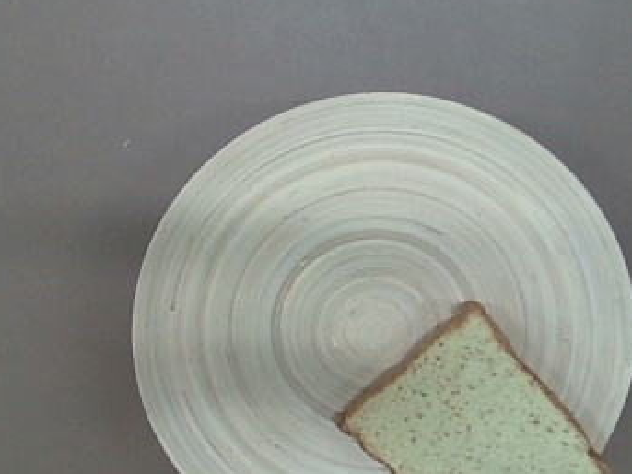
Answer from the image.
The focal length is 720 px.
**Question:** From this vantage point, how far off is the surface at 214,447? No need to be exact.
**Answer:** 18 inches

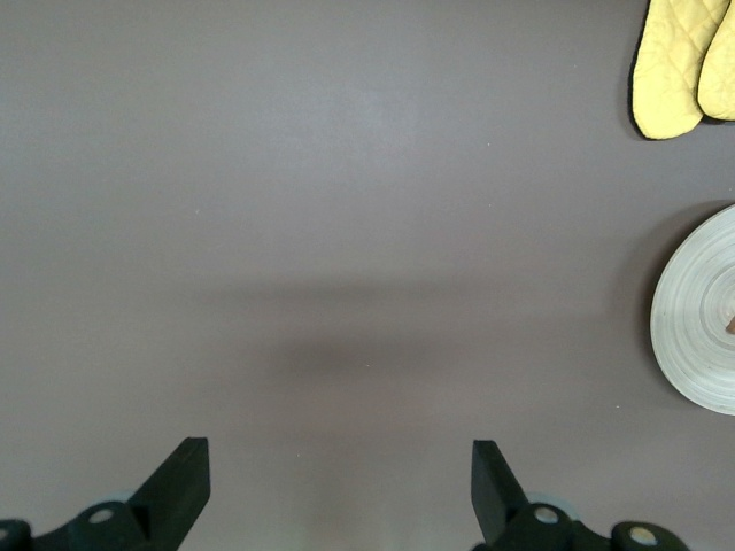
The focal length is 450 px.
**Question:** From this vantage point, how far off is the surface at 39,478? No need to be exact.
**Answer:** 24 inches

